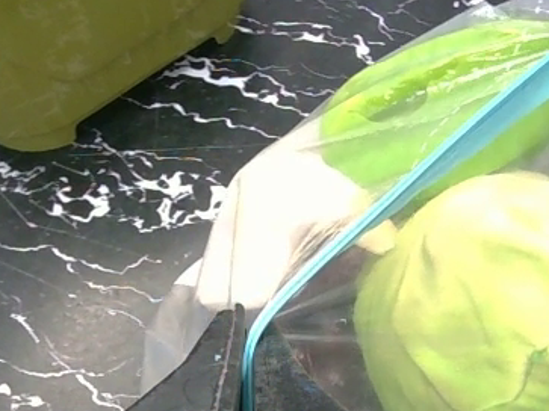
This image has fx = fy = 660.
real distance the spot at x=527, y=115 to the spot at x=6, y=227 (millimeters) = 356
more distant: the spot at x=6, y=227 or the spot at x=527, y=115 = spot at x=6, y=227
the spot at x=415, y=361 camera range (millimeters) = 187
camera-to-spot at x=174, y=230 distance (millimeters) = 432
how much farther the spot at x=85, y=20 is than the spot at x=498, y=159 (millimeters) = 189
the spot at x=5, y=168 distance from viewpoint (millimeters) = 462
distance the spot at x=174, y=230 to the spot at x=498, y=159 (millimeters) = 272
